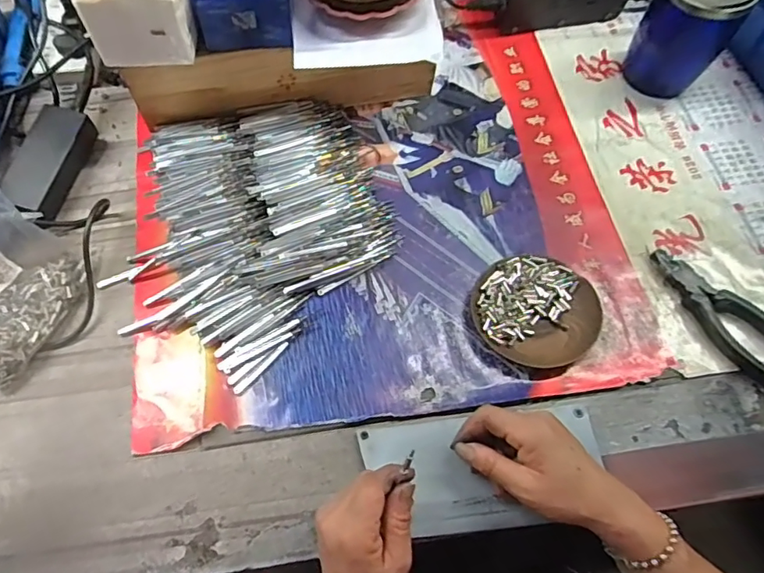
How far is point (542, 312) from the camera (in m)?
0.499
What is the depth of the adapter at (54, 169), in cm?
59.3
